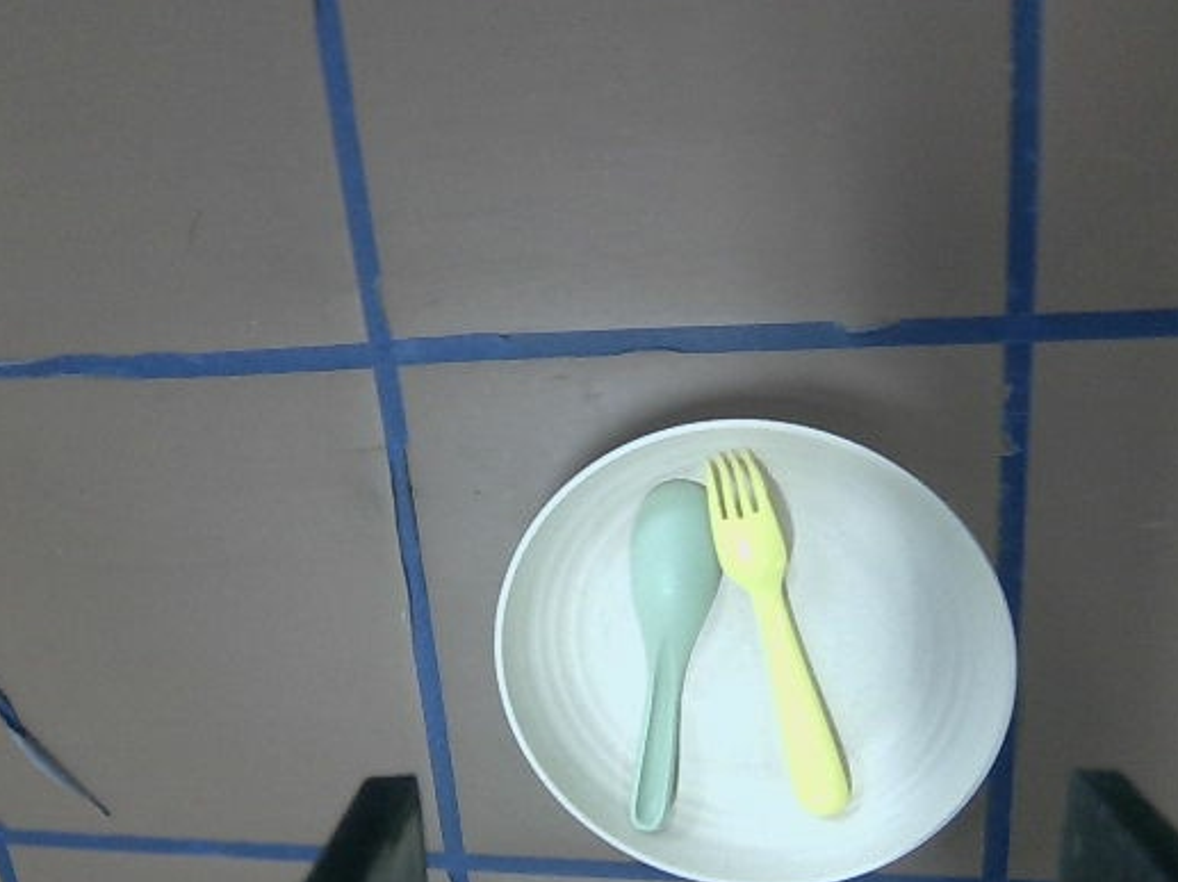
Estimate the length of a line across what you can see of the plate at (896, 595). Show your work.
Real span ≈ 19.9 cm
Edge pixels: (495, 654), (1015, 654)
Span in the image = 1015 - 495 = 520 px
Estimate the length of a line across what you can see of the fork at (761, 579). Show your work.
Real span ≈ 15.6 cm
Edge pixels: (720, 453), (836, 811)
Span in the image = sqrt((836 - 720)^2 + (811 - 453)^2) = 376 px
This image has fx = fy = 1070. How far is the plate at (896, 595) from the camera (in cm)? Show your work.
Depth = focal length * real span / span in the image = 1070 * 19.9 / 520 = 40.9 cm
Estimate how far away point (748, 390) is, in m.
0.404
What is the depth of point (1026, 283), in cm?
37.5
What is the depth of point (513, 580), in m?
0.416
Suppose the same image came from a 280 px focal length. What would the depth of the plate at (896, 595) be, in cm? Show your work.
Depth = focal length * real span / span in the image = 280 * 19.9 / 520 = 10.7 cm
